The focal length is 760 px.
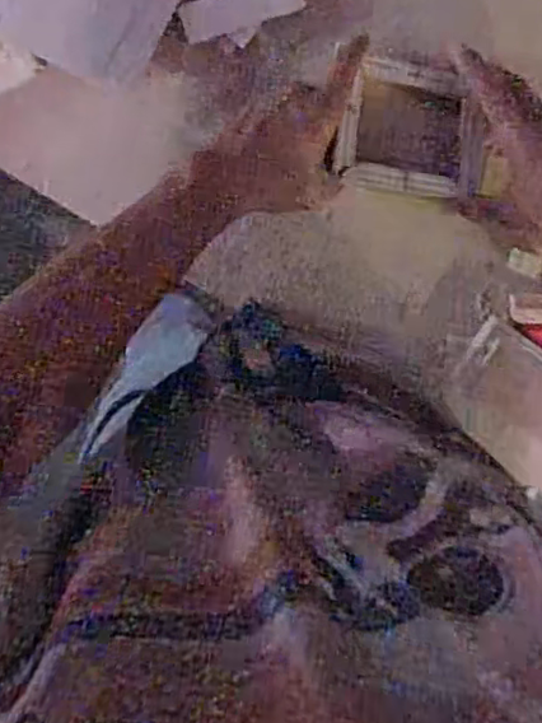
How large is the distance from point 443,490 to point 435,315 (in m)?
0.27

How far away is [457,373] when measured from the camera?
619 millimetres

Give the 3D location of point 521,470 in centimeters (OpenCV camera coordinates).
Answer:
(19.6, 7.9, 63.2)

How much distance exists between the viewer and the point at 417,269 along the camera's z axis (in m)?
0.59

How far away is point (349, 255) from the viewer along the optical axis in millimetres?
581

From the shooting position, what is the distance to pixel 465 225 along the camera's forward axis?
57.4cm

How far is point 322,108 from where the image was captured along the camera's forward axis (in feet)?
1.64

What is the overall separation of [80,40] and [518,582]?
0.47 metres

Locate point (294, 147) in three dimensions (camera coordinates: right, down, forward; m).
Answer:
(0.016, -0.144, 0.496)

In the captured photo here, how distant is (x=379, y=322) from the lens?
1.987 ft

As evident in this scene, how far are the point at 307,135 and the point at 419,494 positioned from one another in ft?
0.84

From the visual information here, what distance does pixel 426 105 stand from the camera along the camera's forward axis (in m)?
0.55

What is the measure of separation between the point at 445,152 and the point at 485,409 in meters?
0.20

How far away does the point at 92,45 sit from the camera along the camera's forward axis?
0.55 metres

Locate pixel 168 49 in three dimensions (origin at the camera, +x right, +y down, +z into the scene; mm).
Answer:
(-80, -243, 558)

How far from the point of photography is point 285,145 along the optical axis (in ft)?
1.62

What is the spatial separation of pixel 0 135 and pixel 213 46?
0.19 metres

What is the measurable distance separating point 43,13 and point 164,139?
13.4 cm
